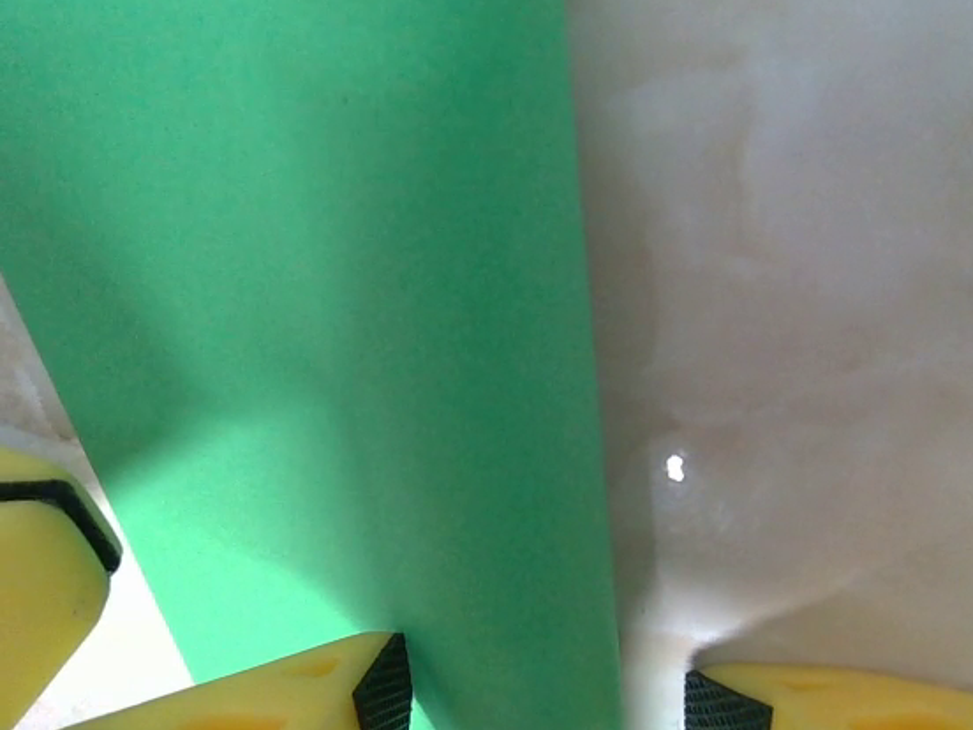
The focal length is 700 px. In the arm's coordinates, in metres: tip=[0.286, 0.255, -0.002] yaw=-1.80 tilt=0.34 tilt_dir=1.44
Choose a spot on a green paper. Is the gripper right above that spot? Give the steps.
Green paper: pixel (291, 244)
Spot straight below the gripper: (569, 664)
Gap right in the picture ≈ -0.027 m
Gap up in the picture ≈ 0.056 m
Picture right, in the arm's axes = (cos(yaw), sin(yaw)) = (cos(-1.80), sin(-1.80)) = (-0.227, -0.974)
Picture up, in the arm's axes = (-sin(yaw), cos(yaw)) = (0.974, -0.227)
Move = gap right × picture right + gap up × picture up = -0.027 × (-0.227, -0.974) + 0.056 × (0.974, -0.227) = (0.061, 0.014) m
New position = tip + move = (0.286, 0.255) + (0.061, 0.014) = (0.347, 0.269) m
Length of the move = √(0.061² + 0.014²) = 0.063 m
Lined up (within 0.02 m)? 0.063 ≥ 0.02, so no
